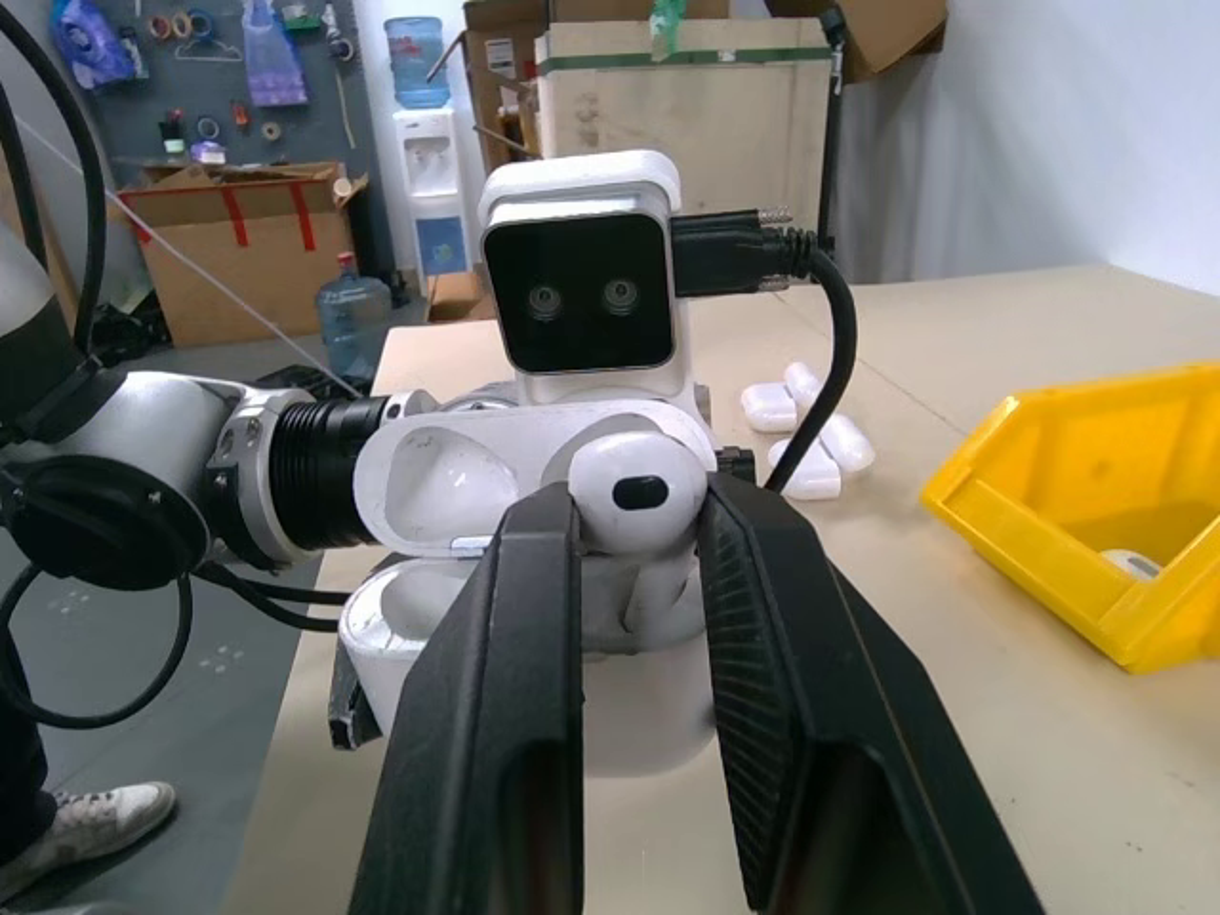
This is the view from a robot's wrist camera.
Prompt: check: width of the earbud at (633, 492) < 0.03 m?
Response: yes

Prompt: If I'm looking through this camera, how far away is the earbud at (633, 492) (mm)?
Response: 96

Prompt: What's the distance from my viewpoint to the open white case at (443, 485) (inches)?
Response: 5.8

